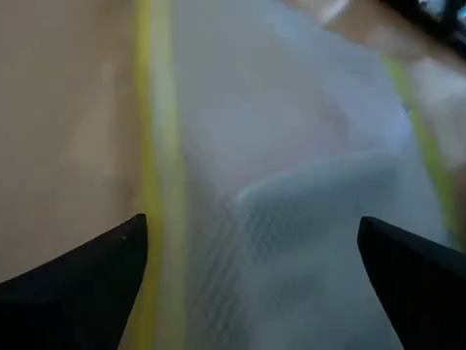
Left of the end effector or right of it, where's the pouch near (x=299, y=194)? right
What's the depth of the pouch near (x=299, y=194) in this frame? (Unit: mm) around 186mm
